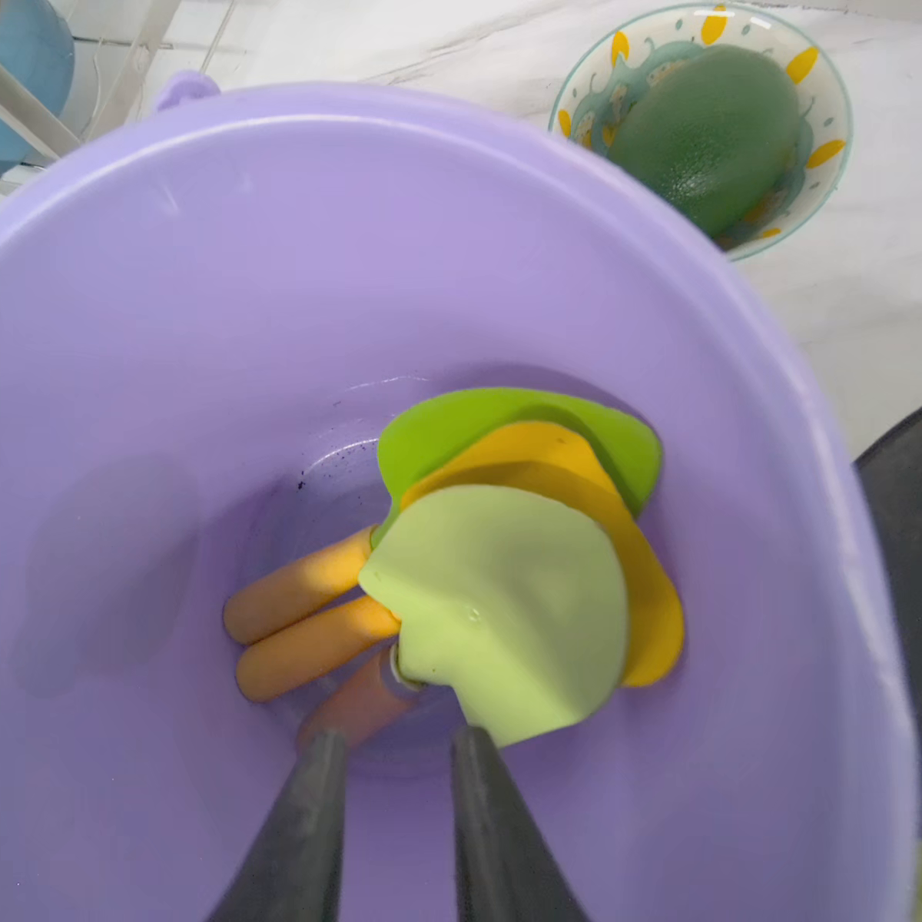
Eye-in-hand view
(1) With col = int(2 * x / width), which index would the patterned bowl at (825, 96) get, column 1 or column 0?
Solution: column 1
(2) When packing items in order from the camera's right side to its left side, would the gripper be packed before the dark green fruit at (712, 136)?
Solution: no
